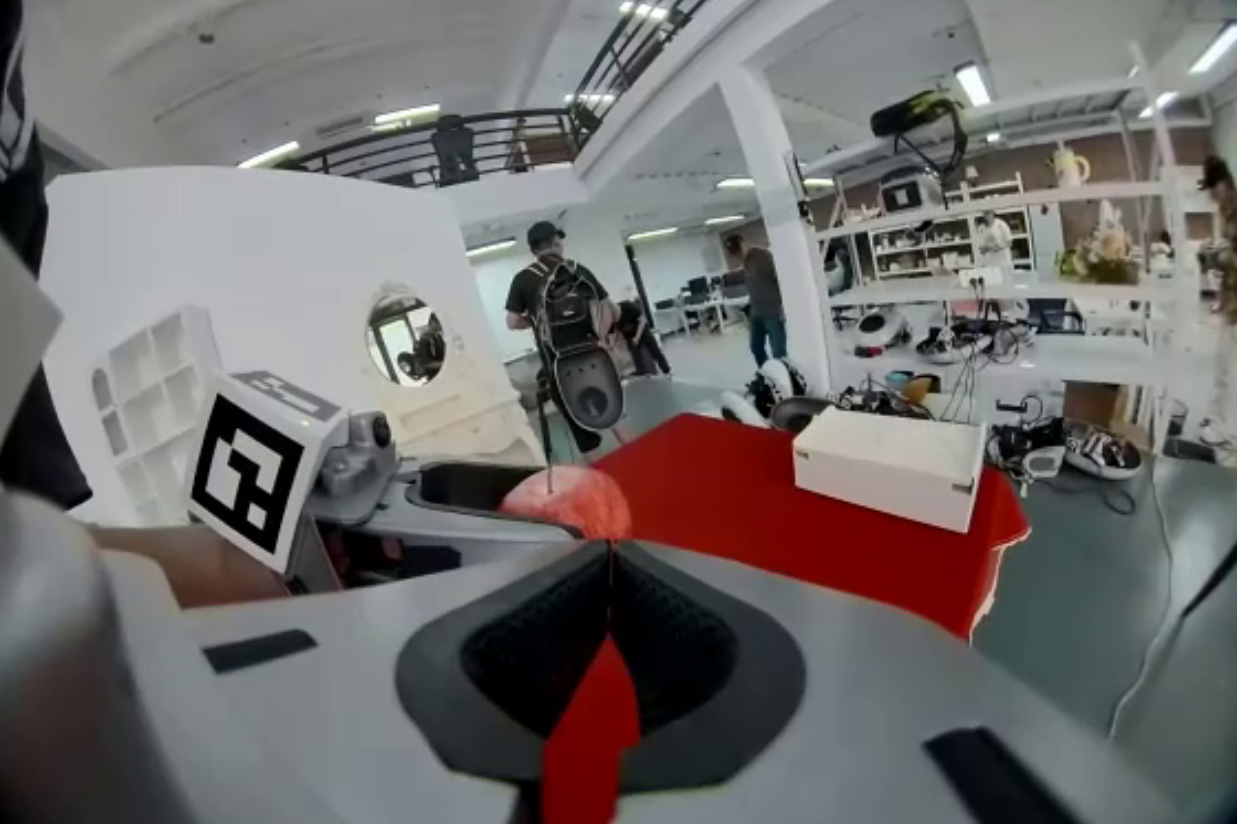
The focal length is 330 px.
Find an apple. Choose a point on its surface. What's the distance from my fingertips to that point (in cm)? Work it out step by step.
Where the fingertips would meet: at (599, 541), depth ≈ 10.7 cm
Apple: at (571, 502), depth ≈ 16.8 cm
Forward = object depth − fingertip depth = 16.8 − 10.7 = 6.1 cm
Right of the fingertips ≈ -1.9 cm
Down from the fingertips ≈ 0.9 cm
Straight-line distance = √(forward² + right² + down²) = √(6.1² + (-1.9)² + 0.9²) = 6.5 cm
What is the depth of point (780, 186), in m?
1.803
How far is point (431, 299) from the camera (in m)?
1.876
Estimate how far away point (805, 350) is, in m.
2.130
